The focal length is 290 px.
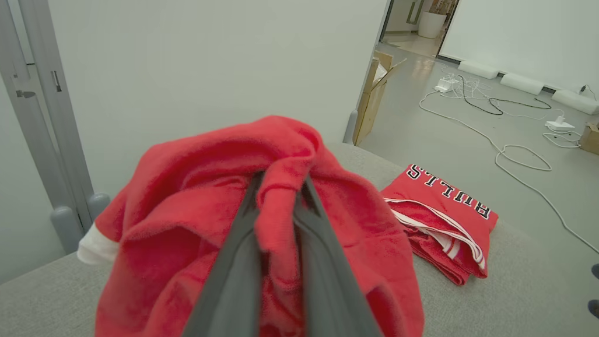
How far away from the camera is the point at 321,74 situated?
2.996 feet

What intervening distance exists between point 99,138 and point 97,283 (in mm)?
317

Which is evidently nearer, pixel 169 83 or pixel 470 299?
pixel 470 299

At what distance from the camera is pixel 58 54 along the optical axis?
0.39 metres

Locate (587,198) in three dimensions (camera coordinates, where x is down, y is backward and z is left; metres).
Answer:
(0.142, -1.424, -1.364)

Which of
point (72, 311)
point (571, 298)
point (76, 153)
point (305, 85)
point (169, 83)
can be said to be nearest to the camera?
point (72, 311)

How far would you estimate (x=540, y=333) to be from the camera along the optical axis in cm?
37.4

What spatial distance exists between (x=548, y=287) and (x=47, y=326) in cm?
63.6

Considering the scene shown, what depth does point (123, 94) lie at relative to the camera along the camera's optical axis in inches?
19.45

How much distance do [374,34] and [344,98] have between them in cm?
24.1

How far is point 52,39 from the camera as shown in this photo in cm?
38.0

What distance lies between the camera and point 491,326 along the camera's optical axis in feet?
1.20

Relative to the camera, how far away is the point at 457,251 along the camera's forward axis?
0.43 m

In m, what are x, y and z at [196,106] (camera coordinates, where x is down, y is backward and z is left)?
(-0.140, -0.621, 0.234)

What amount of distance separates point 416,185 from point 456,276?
19.4cm

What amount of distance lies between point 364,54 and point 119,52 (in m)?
0.82

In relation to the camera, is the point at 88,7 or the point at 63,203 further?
the point at 63,203

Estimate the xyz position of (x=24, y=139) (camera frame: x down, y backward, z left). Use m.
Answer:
(-0.047, -0.409, 0.448)

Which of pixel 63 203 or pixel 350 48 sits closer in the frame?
pixel 63 203

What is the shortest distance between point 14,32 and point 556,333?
832 mm

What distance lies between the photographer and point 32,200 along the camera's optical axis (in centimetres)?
45.8

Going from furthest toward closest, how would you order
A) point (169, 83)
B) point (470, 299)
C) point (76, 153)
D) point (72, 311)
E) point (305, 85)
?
point (305, 85) → point (169, 83) → point (76, 153) → point (470, 299) → point (72, 311)

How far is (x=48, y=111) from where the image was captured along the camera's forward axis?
1.373ft
